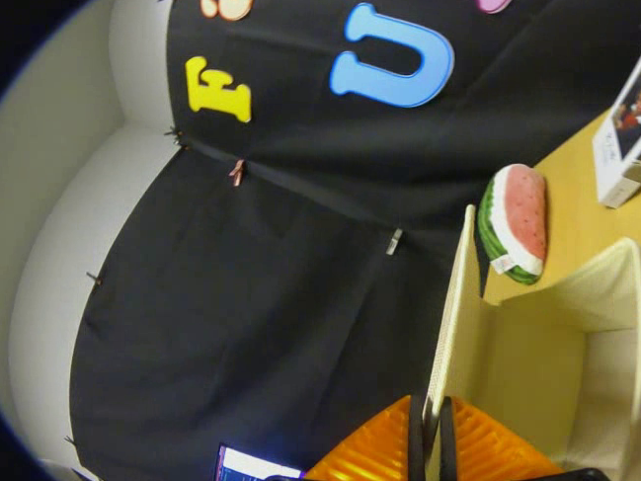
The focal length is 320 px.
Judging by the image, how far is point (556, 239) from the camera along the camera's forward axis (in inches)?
19.55

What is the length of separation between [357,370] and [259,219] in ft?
1.974

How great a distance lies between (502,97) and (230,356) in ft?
3.369

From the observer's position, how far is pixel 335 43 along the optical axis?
66.5 cm

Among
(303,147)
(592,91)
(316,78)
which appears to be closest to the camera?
(592,91)

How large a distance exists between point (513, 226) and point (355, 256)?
0.543 meters

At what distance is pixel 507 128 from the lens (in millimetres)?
642

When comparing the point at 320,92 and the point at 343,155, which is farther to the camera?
the point at 343,155

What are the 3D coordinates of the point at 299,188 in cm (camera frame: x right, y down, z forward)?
(-7.6, -19.7, 107.2)

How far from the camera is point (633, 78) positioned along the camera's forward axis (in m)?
0.252

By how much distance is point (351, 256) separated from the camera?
980mm

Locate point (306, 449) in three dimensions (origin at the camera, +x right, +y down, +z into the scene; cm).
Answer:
(-9.6, 63.8, 71.9)

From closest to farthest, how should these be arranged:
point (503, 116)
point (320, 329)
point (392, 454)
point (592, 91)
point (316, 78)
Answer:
point (392, 454)
point (592, 91)
point (503, 116)
point (316, 78)
point (320, 329)

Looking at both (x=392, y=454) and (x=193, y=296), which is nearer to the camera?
(x=392, y=454)

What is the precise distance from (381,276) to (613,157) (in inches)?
28.42

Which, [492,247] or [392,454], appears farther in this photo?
[492,247]

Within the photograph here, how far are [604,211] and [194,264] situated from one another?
3.489 ft

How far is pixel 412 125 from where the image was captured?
77.3 cm

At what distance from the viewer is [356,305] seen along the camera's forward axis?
2.956ft

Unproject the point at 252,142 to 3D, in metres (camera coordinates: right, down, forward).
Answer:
(-0.258, -0.381, 1.071)

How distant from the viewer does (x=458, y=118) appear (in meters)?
0.689

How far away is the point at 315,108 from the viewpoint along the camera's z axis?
0.857m

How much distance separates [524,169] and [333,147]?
21.96 inches
